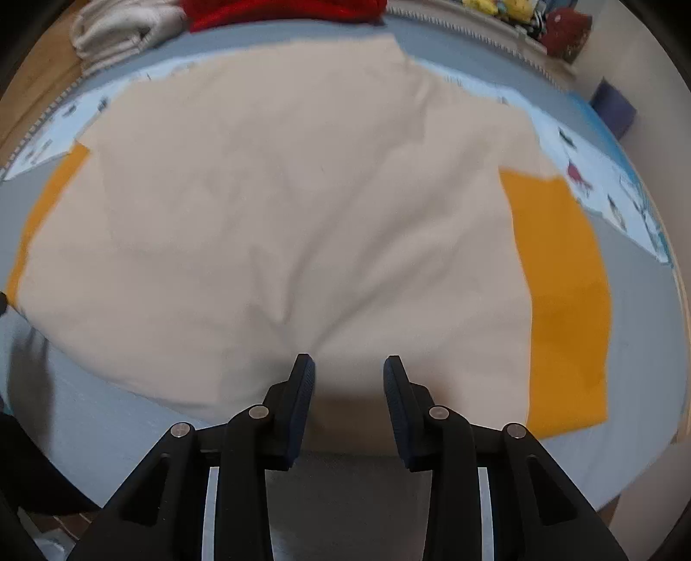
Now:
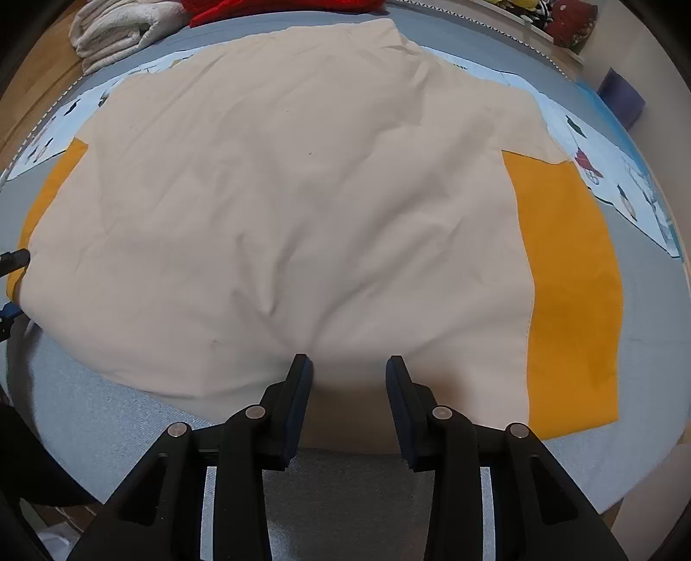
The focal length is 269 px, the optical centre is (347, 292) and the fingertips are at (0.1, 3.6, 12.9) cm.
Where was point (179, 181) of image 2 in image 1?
[189, 191]
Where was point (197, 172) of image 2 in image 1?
[207, 183]
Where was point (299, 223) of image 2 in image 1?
[309, 236]
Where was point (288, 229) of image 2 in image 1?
[298, 242]
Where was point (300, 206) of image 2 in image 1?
[309, 220]
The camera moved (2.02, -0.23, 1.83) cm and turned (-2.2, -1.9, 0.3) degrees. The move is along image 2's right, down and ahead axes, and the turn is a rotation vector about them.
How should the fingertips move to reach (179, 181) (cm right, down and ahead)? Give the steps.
In image 1: (189, 191)
Lens distortion: too large to triangulate
Estimated depth ≈ 15.6 cm
Right of the camera ≈ -12.3 cm
Down from the camera ≈ -8.2 cm
Offset = (right, down, depth) − fingertips = (-12.3, -8.2, 15.6) − (0.1, 3.6, 12.9) = (-12.4, -11.8, 2.7) cm
Between the fingers? no
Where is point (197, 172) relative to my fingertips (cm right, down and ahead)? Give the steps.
In image 1: (207, 183)
Lens distortion: too large to triangulate
Estimated depth ≈ 15.8 cm
Right of the camera ≈ -10.8 cm
Down from the camera ≈ -8.7 cm
Offset = (right, down, depth) − fingertips = (-10.8, -8.7, 15.8) − (0.1, 3.6, 12.9) = (-10.9, -12.3, 2.9) cm
Between the fingers? no
